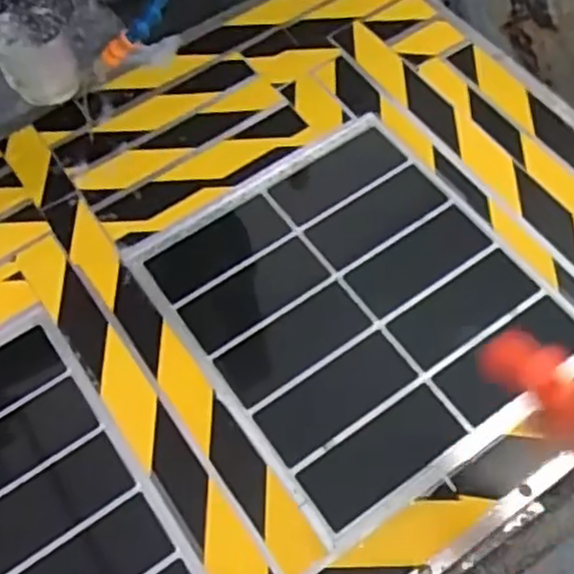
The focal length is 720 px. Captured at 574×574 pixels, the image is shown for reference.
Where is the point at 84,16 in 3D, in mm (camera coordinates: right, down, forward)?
(-266, -356, 974)

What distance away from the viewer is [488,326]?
611 mm

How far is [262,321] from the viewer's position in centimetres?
62.4

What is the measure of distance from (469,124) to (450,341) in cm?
24.1

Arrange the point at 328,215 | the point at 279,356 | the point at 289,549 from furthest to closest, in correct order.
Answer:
1. the point at 328,215
2. the point at 279,356
3. the point at 289,549

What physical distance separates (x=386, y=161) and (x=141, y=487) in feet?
1.234

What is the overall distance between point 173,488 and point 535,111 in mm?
499

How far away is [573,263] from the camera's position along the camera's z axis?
63.8 centimetres

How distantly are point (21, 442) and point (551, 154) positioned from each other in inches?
34.03

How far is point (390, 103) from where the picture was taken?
2.424ft

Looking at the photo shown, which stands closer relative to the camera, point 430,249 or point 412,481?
point 412,481

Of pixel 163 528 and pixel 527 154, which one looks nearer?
pixel 163 528

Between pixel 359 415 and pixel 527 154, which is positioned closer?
pixel 359 415

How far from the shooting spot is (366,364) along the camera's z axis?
1.968 ft

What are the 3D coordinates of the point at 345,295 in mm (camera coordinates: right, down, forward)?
(51, 7, 631)

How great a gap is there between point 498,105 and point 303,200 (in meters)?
0.225

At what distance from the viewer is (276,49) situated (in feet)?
2.551

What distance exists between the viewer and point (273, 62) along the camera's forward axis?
0.769 m

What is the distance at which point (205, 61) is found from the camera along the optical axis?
78.2 centimetres

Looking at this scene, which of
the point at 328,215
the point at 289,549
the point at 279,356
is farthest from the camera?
the point at 328,215

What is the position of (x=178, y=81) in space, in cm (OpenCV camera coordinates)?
(-11.3, -21.5, 77.1)

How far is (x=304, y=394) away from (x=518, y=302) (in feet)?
0.661

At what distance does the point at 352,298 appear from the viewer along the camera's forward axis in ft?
2.068
